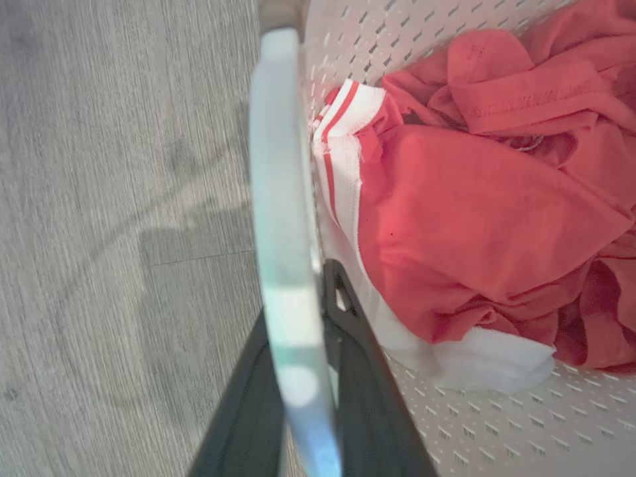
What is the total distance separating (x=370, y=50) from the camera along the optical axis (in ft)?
0.501

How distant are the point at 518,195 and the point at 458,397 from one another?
11.8 centimetres

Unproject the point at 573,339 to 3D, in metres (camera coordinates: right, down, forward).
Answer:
(0.155, 0.062, 0.192)

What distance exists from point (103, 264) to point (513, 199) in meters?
0.262

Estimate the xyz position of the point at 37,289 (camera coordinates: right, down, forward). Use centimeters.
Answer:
(-19.9, 3.7, 22.7)

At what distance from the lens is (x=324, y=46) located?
13.4cm

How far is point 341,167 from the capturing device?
0.502 feet

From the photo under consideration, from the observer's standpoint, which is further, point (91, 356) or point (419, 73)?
point (91, 356)

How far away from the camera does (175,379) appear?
243mm

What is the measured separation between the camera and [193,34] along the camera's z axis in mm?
210

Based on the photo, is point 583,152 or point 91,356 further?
point 91,356

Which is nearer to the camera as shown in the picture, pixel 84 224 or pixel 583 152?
pixel 583 152

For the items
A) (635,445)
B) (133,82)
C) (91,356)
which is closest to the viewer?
(635,445)

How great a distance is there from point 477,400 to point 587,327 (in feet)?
0.255

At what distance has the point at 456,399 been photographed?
0.607ft

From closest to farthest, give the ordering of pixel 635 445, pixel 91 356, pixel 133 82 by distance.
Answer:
pixel 635 445
pixel 133 82
pixel 91 356

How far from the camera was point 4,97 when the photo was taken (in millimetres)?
208

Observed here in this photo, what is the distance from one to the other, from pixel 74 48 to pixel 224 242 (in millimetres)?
162

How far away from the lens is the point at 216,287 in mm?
235

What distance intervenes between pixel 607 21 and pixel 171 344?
0.328m

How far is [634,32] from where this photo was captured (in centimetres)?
15.2

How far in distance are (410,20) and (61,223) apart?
0.821 feet

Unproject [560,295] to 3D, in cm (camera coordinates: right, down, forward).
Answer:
(14.0, 3.3, 18.3)
